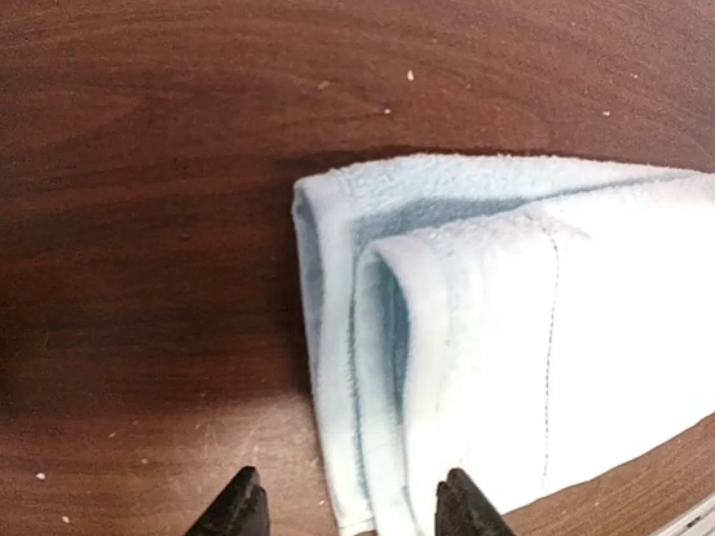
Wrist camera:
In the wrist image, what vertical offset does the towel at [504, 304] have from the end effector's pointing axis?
up by 0.5 inches
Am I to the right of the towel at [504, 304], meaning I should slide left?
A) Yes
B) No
B) No
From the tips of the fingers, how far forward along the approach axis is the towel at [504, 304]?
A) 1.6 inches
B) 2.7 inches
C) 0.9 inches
B) 2.7 inches
